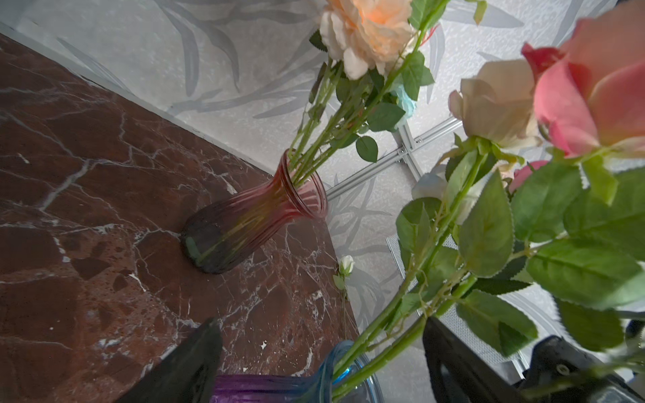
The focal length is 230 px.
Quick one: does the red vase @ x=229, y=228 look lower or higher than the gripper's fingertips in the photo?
Higher.

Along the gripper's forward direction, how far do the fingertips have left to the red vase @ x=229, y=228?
~20.6 cm.

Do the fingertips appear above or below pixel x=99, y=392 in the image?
Above.

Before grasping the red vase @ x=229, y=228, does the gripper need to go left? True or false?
True.

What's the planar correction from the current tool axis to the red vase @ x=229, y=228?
Left: 12.9 cm / down: 9.0 cm.

